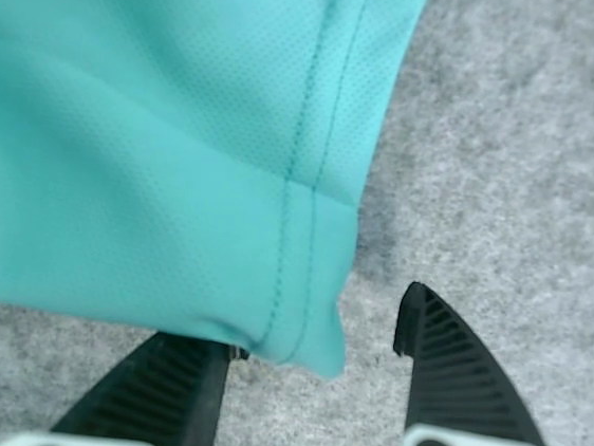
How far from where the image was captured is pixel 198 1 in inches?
4.14

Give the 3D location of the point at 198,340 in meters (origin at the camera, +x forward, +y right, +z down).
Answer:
(0.107, -0.022, 0.026)

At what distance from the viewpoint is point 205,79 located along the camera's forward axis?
11.0 cm

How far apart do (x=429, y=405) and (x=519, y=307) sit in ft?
0.218

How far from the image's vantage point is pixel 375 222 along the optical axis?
130mm

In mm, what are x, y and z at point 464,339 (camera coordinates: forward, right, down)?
(101, 35, 25)

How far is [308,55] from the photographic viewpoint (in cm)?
10.9

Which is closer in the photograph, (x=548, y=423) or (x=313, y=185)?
(x=313, y=185)

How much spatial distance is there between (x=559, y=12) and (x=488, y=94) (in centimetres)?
2.5

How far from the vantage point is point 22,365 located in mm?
144

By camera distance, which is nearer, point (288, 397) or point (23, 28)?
point (23, 28)

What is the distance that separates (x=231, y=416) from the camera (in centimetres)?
14.9

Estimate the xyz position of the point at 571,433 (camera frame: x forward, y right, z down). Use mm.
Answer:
(150, 87, 67)

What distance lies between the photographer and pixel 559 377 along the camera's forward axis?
14.4 centimetres

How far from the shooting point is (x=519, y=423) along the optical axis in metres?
0.080

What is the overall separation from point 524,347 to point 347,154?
0.082m

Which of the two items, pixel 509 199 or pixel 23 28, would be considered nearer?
pixel 23 28

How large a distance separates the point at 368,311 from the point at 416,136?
0.170 ft

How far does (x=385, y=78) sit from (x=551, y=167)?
5.3 centimetres

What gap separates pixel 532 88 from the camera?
0.391 ft

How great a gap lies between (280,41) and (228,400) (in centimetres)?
10.4
